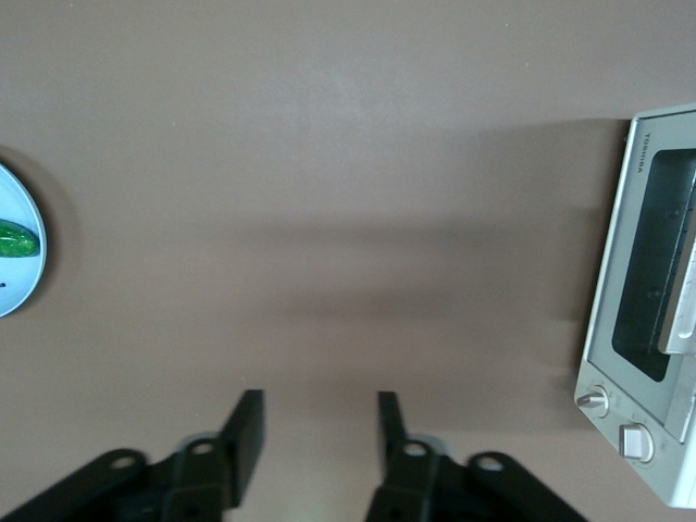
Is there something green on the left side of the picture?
Yes, there is.

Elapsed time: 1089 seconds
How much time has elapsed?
The elapsed time is 1089 seconds.

Which is farther from the spot the photo was taken from, the spot at pixel (x=9, y=376) or the knobs at pixel (x=593, y=400)?
The spot at pixel (x=9, y=376).

So how far away from us is the oven door at pixel (x=644, y=272) in this picture (meters)?
0.445 metres.

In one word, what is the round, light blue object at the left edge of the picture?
Plate

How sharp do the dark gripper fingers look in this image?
They look somewhat blurry and out of focus.

Along the viewing direction, how far away is the spot at pixel (x=263, y=16) (meters)?
0.470 metres.

